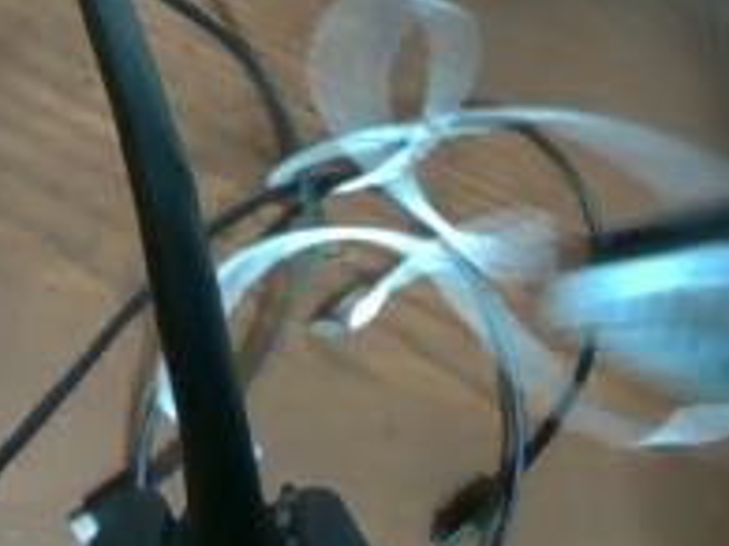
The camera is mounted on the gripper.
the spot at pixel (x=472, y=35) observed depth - 20 in
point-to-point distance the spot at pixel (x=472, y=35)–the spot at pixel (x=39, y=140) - 8 in
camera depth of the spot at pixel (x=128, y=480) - 17 in
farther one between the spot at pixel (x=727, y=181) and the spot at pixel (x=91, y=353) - the spot at pixel (x=727, y=181)
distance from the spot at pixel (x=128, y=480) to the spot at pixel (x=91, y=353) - 2 in
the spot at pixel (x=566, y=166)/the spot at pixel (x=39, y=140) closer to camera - the spot at pixel (x=39, y=140)
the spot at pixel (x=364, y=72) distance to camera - 19 in
